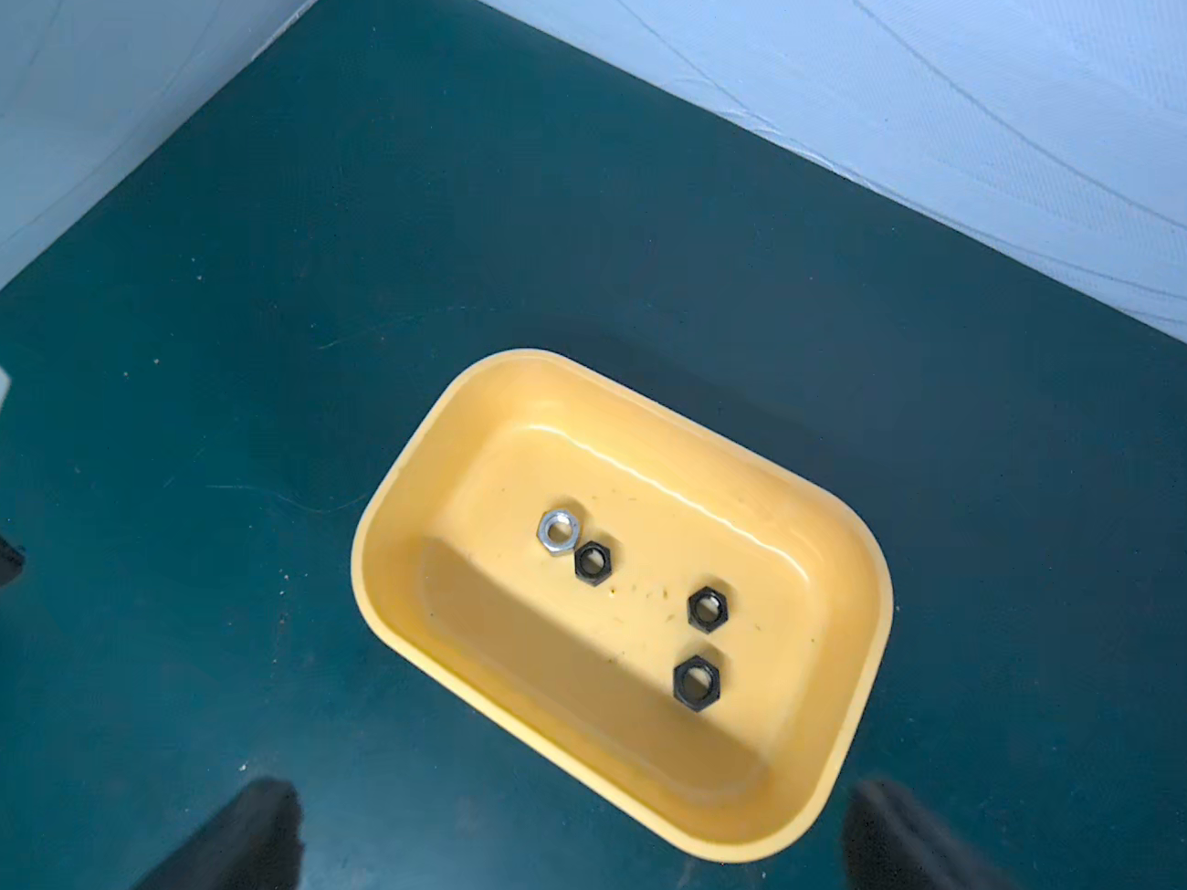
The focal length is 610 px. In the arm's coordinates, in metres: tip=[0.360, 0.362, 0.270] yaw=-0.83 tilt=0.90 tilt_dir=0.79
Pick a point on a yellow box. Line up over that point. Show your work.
Yellow box: at (562, 654)
Where the gripper would land: (588, 790)
Offset right in the image ≈ -0.013 m
Offset up in the image ≈ 0.065 m
Image right, in the arm's axes = (cos(yaw), sin(yaw)) = (cos(-0.83), sin(-0.83)) = (0.675, -0.738)
Image up, in the arm's axes = (-sin(yaw), cos(yaw)) = (0.738, 0.675)
Move = offset right * image right + offset up * image up = -0.013 * (0.675, -0.738) + 0.065 * (0.738, 0.675) = (0.039, 0.053) m
New position = tip + move = (0.360, 0.362) + (0.039, 0.053) = (0.399, 0.415) m
Distance to move = sqrt(0.039^2 + 0.053^2) = 0.066 m
Lined up already (within 0.02 m)? 0.066 >= 0.02, so no
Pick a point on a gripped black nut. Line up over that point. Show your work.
Gripped black nut: at (593, 562)
Where the gripper would land: (588, 790)
Offset right in the image ≈ 0.006 m
Offset up in the image ≈ 0.114 m
Image right, in the arm's axes = (cos(yaw), sin(yaw)) = (cos(-0.83), sin(-0.83)) = (0.675, -0.738)
Image up, in the arm's axes = (-sin(yaw), cos(yaw)) = (0.738, 0.675)
Move = offset right * image right + offset up * image up = 0.006 * (0.675, -0.738) + 0.114 * (0.738, 0.675) = (0.088, 0.073) m
New position = tip + move = (0.360, 0.362) + (0.088, 0.073) = (0.448, 0.435) m
Distance to move = sqrt(0.088^2 + 0.073^2) = 0.114 m
Lined up already (within 0.02 m)? 0.114 >= 0.02, so no
